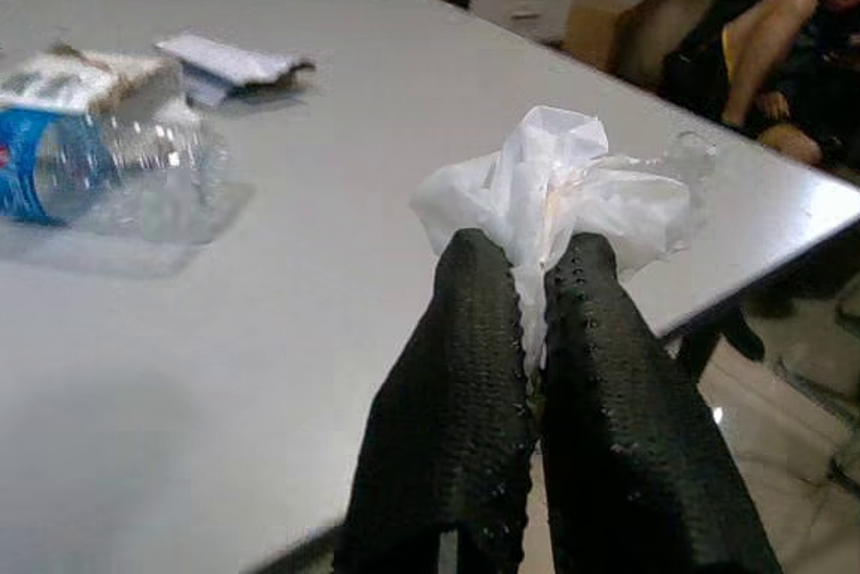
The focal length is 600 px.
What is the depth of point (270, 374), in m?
0.22
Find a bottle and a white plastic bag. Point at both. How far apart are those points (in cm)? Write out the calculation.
Bottle: at (91, 172), depth ≈ 26.1 cm
White plastic bag: at (552, 187), depth ≈ 9.7 cm
Difference across the image ≈ 18.1 cm
Depth difference = 26.1 − 9.7 = 16.4 cm
Total distance = √(difference across the image² + depth difference²) = √(18.1² + 16.4²) = 24.4 cm
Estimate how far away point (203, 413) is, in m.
0.20
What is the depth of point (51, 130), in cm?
25.6
